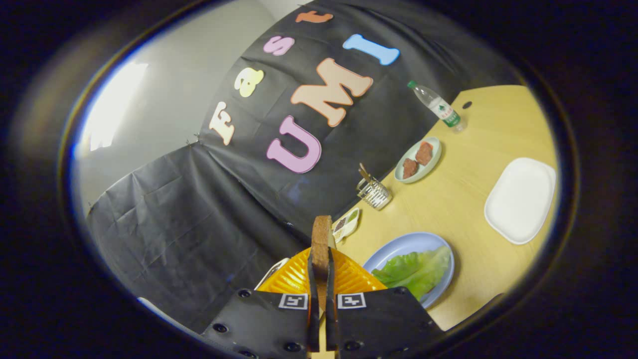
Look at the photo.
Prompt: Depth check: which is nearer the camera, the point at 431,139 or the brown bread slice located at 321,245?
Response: The brown bread slice located at 321,245.

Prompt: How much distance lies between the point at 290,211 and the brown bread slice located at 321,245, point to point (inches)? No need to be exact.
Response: 39 inches.

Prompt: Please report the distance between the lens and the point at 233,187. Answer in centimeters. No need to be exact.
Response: 105 centimeters.

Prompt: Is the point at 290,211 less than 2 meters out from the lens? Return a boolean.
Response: True

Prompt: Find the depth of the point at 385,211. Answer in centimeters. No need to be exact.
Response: 50 centimeters.

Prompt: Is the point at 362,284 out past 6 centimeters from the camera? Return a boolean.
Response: True

